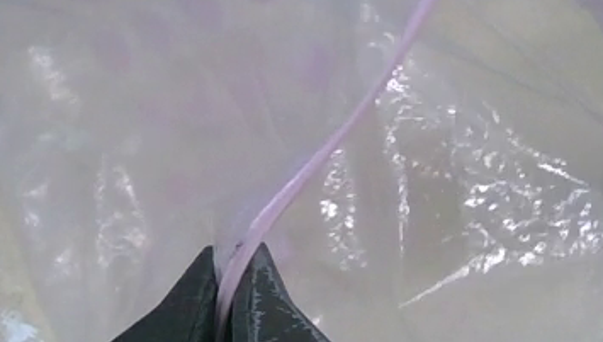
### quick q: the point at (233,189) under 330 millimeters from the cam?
Nope

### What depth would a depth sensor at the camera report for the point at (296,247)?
449 millimeters

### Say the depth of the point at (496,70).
461 millimeters

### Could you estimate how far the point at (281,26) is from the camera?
456 millimeters

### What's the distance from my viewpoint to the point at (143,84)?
451 millimeters

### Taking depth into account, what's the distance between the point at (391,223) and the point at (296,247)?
60 millimeters

